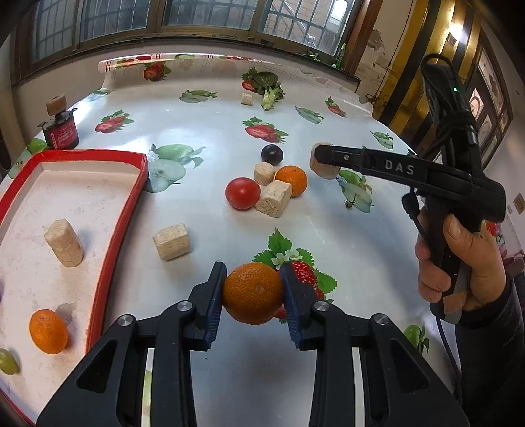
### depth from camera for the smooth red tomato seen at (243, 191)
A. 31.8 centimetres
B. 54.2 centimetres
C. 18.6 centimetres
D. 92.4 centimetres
C

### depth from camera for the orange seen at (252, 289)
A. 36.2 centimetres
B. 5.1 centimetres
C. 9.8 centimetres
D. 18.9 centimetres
C

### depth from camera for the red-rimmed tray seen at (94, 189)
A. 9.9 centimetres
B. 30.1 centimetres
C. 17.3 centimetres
C

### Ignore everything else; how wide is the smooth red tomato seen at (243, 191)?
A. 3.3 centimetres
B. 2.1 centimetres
A

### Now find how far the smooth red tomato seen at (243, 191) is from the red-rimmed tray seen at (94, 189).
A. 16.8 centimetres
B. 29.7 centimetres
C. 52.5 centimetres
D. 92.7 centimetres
A

